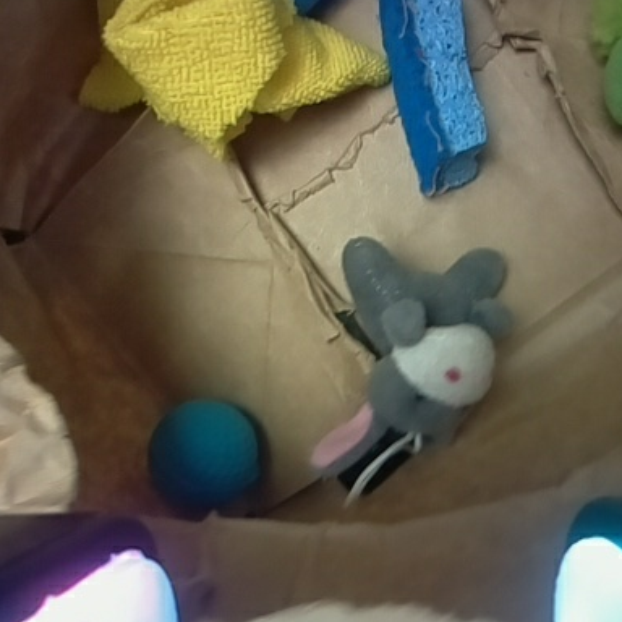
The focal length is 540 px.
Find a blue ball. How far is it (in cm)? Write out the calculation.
Position in the image: (204, 460)
Opposite edges: (149, 455), (258, 455)
Span in the image = 258 - 149 = 109 px
True span: about 3.9 cm
Distance = focal length * true span / span in the image = 540 * 3.9 / 109 = 19.3 cm
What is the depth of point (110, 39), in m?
0.136
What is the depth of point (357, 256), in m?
0.164
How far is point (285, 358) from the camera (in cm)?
20.7
